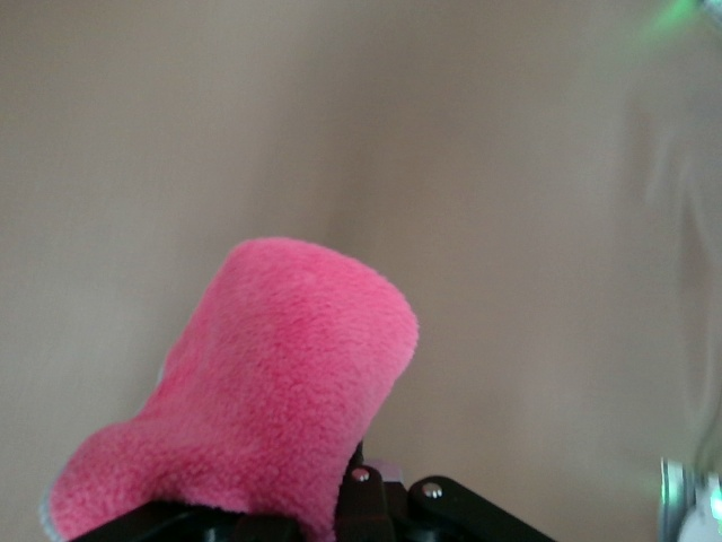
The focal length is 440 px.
**Question:** The towel at column 271, row 395 is how far from the camera?
**Answer:** About 0.123 meters.

**Question:** The spot at column 669, row 386 is how far from the camera?
**Answer:** About 0.576 meters.

**Question:** The spot at column 86, row 296 is how far from the camera?
**Answer:** About 0.315 meters.

